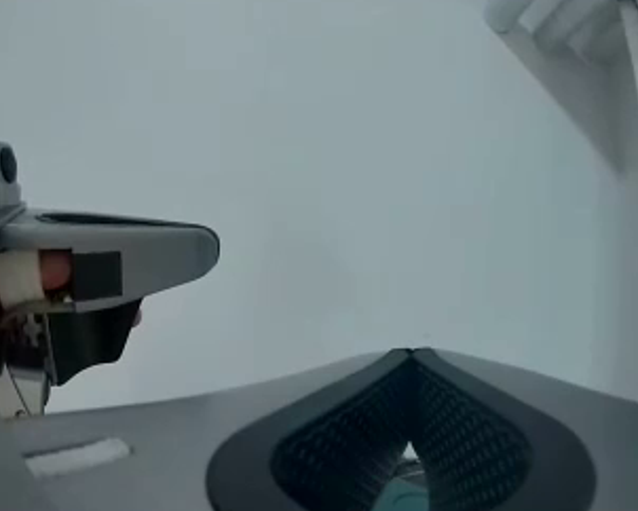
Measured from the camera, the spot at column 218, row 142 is 73.6 cm away.
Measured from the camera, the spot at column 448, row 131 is 71.7 cm away.
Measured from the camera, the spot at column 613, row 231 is 67.6 cm away.
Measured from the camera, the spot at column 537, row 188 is 69.8 cm away.
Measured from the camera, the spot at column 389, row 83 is 72.6 cm away.
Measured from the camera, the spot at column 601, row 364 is 66.6 cm away.
